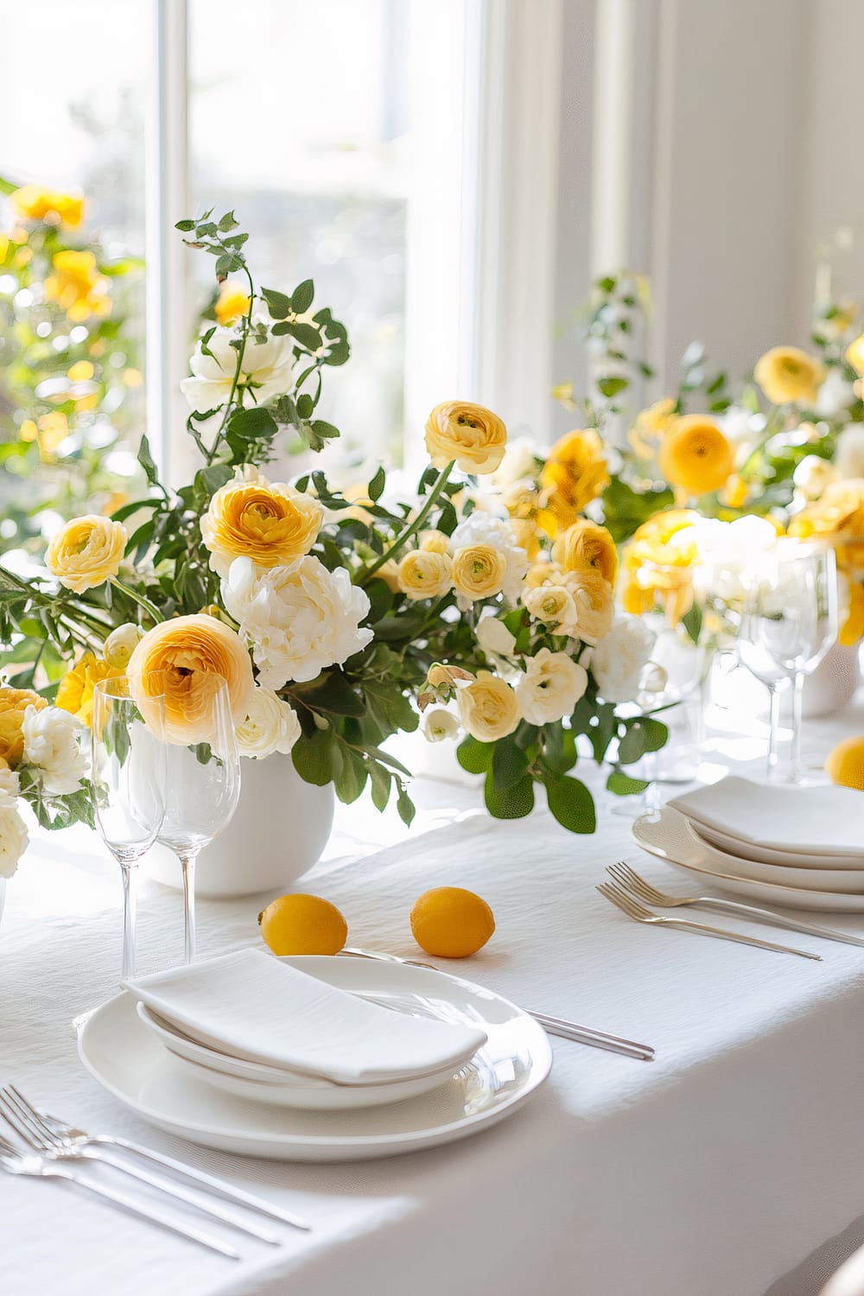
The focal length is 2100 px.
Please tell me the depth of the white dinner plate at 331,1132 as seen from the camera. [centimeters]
Close to 121.5 cm.
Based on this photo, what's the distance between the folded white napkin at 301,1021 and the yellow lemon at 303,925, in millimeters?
~217 mm
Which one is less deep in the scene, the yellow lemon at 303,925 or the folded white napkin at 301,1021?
Pretty sure it's the folded white napkin.
